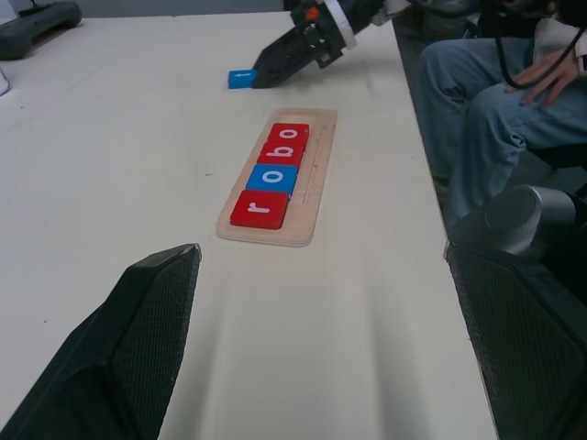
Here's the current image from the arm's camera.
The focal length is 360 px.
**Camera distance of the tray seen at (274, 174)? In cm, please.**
26.6 cm

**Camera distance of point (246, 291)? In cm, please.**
19.8 cm

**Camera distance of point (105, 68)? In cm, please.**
46.0 cm

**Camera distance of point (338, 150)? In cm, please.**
29.4 cm

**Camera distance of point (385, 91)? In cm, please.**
37.4 cm

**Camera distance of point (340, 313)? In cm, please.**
18.8 cm

